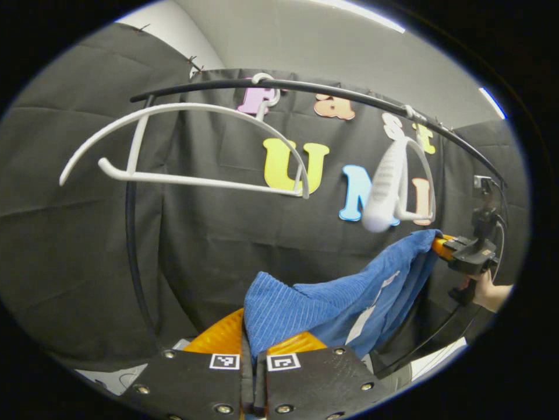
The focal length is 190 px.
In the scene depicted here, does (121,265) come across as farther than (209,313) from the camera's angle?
No

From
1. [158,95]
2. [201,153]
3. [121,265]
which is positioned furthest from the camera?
[201,153]

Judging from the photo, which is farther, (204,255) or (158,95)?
(204,255)

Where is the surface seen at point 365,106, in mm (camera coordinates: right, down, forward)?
(600, -763, 956)

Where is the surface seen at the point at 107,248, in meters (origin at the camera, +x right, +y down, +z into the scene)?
(-0.686, 0.181, 0.495)

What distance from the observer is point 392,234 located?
34.92 inches

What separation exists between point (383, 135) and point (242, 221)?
1043mm

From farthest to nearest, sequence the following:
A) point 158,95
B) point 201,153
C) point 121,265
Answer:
point 201,153, point 121,265, point 158,95

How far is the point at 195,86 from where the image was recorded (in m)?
0.21

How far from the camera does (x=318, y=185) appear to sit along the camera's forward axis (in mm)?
932

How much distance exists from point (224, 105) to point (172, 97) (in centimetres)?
32.4

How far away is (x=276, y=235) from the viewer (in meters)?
0.87

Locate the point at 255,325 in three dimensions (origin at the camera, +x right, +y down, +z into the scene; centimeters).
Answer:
(-1.1, 7.5, 8.7)

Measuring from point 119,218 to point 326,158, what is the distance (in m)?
1.05

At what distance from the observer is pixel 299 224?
2.873 feet

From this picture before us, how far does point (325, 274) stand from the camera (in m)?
0.88

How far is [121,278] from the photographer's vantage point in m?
0.55

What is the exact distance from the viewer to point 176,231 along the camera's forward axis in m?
0.82

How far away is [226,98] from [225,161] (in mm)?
457

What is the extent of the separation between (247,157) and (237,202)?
0.856 ft

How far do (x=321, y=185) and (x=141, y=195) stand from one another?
87.3 cm

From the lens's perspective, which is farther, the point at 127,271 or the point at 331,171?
the point at 331,171

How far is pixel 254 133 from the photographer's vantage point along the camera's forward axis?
874mm
